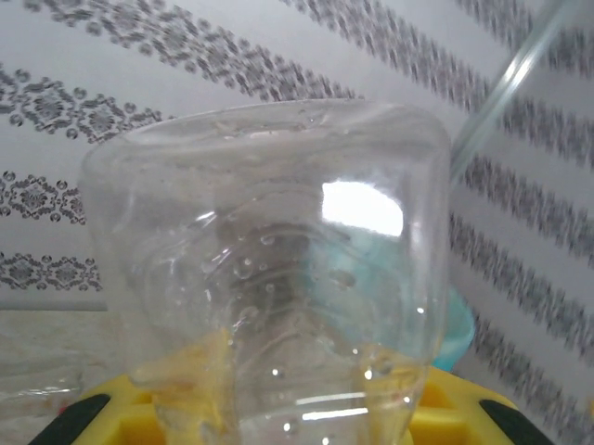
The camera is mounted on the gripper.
Say how much deeper the spot at pixel (x=344, y=49) sits than the spot at pixel (x=56, y=144). [cm] Round it. Don't use digits.

ten centimetres

Which of the spot at pixel (x=287, y=52) or the spot at pixel (x=24, y=146) is the shorter distance from the camera?

the spot at pixel (x=24, y=146)

How far back from the lens is the spot at pixel (x=445, y=109)? [cm] Round it. Don't use digits.

seventy-five centimetres

